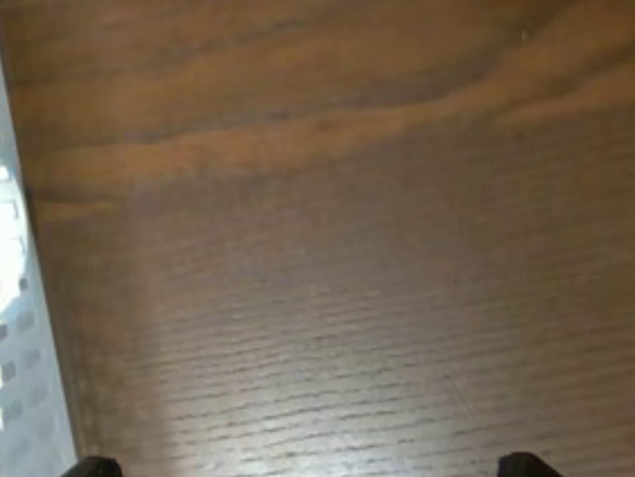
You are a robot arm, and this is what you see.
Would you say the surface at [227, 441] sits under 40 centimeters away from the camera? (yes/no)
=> yes
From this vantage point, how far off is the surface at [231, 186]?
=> The distance between the camera and the surface at [231, 186] comes out to 26.5 centimeters.
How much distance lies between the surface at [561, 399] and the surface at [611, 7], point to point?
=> From the surface at [561, 399] to the surface at [611, 7] it is 13.0 centimeters.
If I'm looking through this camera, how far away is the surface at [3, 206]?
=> Looking through the camera, the surface at [3, 206] is about 26.8 centimeters away.
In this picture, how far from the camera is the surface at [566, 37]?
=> The camera depth at the surface at [566, 37] is 24.0 centimeters.
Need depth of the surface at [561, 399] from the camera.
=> The z-distance from the camera to the surface at [561, 399] is 25.4 centimeters.
